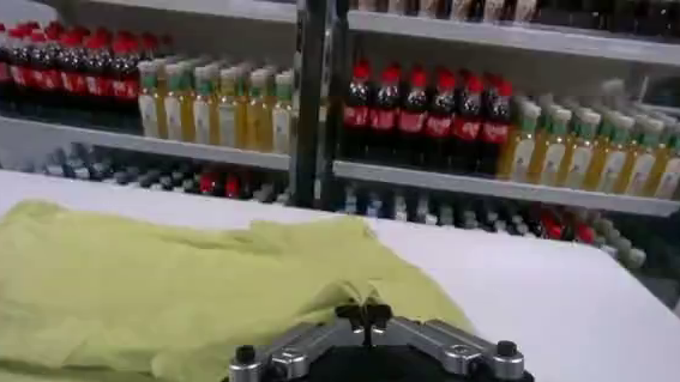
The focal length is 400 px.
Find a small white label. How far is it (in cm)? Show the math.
Location: (553, 161)
Edge pixels: (545, 185), (558, 143)
Span in the image = √((558 - 545)² + (185 - 143)²) = 44 px
Physical span ≈ 10.7 cm
Depth = focal length × physical span / span in the image = 400 × 10.7 / 44 = 97.3 cm
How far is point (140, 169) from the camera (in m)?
1.269
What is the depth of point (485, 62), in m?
1.185
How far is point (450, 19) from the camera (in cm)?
92.6
